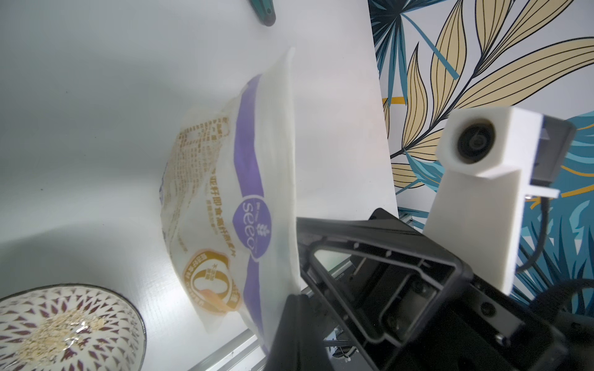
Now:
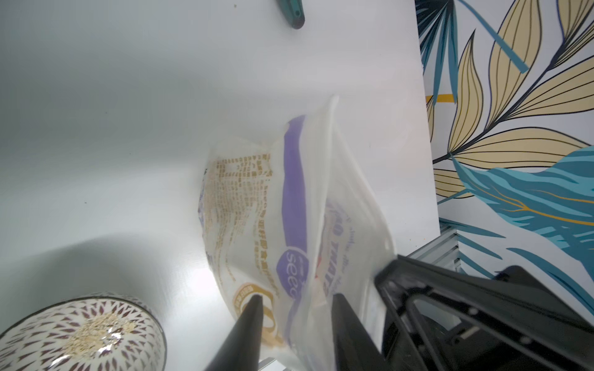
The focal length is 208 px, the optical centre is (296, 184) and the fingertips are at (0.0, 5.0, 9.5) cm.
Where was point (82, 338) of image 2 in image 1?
[40, 340]
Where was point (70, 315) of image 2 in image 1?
[25, 314]
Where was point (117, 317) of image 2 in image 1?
[83, 314]
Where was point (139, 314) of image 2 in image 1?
[110, 308]
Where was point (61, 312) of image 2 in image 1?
[15, 310]
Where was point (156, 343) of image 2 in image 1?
[132, 335]
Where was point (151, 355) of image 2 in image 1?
[126, 350]
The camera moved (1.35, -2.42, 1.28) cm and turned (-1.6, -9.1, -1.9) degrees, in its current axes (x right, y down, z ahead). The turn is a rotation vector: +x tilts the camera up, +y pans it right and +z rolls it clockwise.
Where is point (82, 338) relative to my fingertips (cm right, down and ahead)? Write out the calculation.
Match in image 1: (40, 340)
Lens distortion: small
Without the rotation = (40, 340) rotated by (1.6, 9.1, 1.9) degrees = (110, 302)
Disparity in y = 302 − 338 = -36 px
Pixels from centre = 302 − 184 = 118 px
Depth = (focal length × move down − pixels from centre × move ahead) ÷ disparity = (208 × (-2.42) − 118 × 1.28) ÷ (-36) = (-503.36 − 151.04) ÷ (-36) = -654.4 ÷ (-36) = 18.2 cm
Right of the camera ≈ -18.7 cm
Down from the camera ≈ 12.6 cm
From the fingertips = (right, down, depth) − fingertips = (-18.7, 12.6, 18.2) − (0.0, 5.0, 9.5) = (-18.7, 7.6, 8.7) cm
Would the fingertips close on that exact spot? no
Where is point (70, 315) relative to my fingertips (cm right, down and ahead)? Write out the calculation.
Match in image 1: (25, 314)
Lens distortion: small
Without the rotation = (25, 314) rotated by (1.6, 9.1, 1.9) degrees = (99, 279)
Disparity in y = 279 − 315 = -36 px
Pixels from centre = 279 − 184 = 95 px
Depth = (focal length × move down − pixels from centre × move ahead) ÷ disparity = (208 × (-2.42) − 95 × 1.28) ÷ (-36) = (-503.36 − 121.6) ÷ (-36) = -624.96 ÷ (-36) = 17.4 cm
Right of the camera ≈ -18.9 cm
Down from the camera ≈ 10.2 cm
From the fingertips = (right, down, depth) − fingertips = (-18.9, 10.2, 17.4) − (0.0, 5.0, 9.5) = (-18.9, 5.2, 7.9) cm
Would the fingertips close on that exact spot? no
